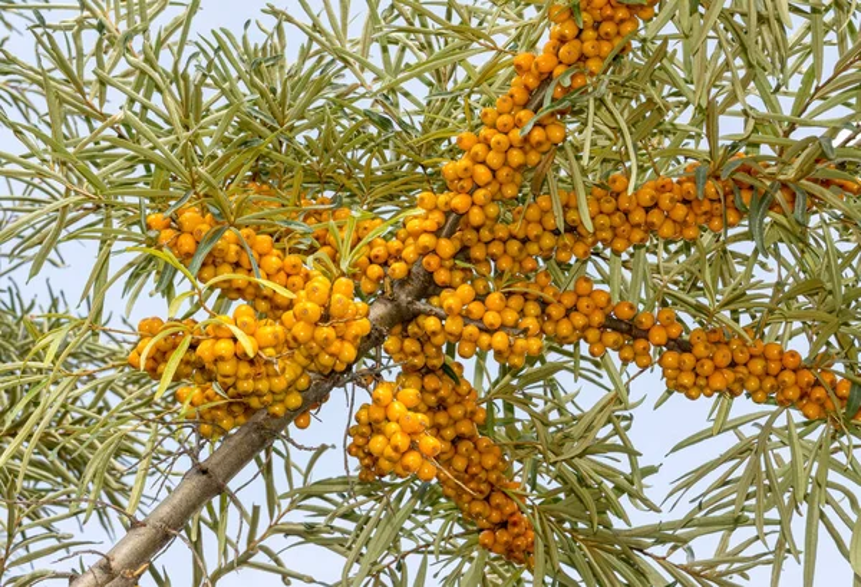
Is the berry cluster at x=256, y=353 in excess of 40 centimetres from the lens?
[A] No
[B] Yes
[B]
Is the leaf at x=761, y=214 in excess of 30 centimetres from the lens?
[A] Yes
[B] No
[A]
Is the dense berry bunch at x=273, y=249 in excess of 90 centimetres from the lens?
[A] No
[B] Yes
[A]
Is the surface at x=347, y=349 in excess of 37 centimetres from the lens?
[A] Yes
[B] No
[A]
